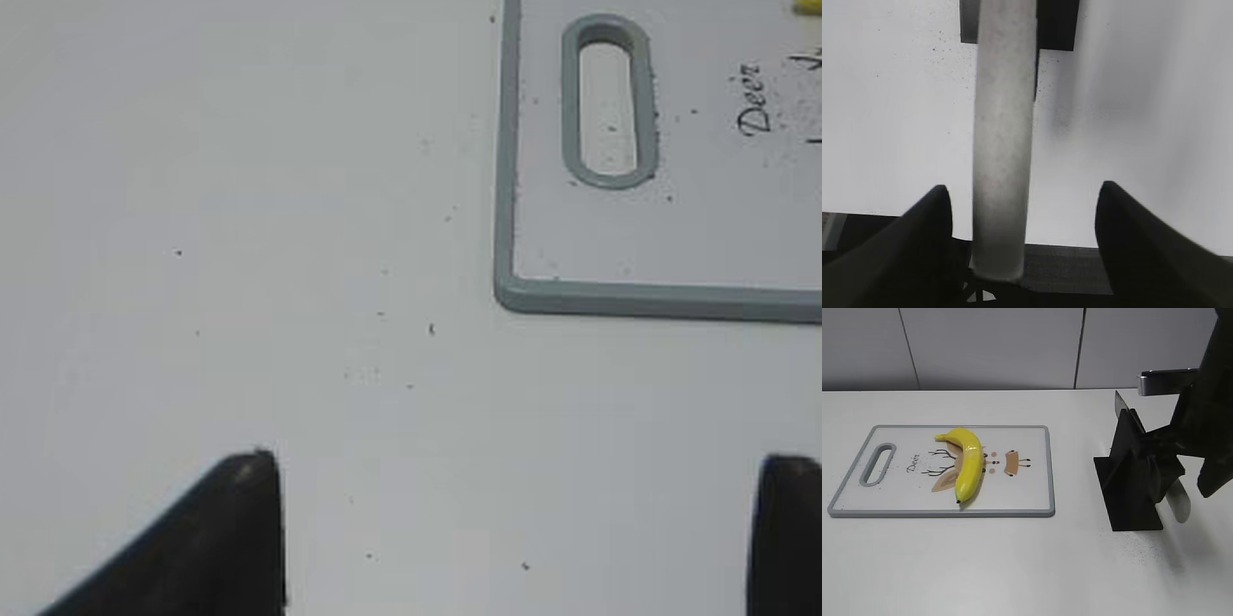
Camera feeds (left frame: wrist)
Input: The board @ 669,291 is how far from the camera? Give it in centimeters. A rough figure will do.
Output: 42 cm
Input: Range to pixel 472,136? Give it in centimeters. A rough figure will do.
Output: 48 cm
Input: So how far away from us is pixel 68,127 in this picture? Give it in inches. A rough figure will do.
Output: 19 in
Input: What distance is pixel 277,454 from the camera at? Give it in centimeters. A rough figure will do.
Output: 39 cm
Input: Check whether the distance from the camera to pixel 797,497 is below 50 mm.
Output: no
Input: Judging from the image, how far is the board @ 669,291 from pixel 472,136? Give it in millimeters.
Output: 116 mm
